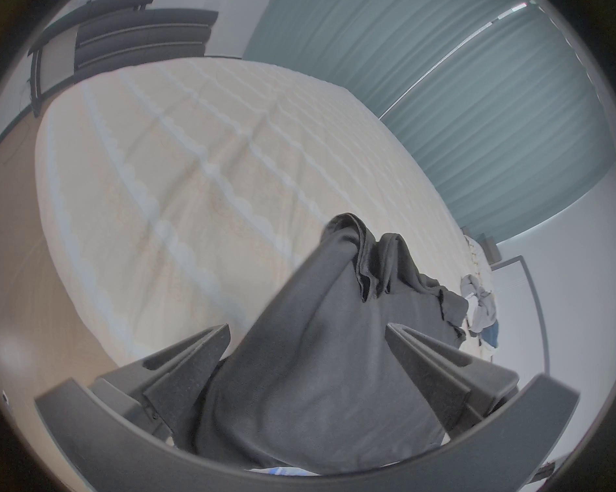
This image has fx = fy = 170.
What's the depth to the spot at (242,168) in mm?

179mm

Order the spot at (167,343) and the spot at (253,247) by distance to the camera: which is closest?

the spot at (167,343)

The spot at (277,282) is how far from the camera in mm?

151mm

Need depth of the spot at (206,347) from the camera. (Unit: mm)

66mm

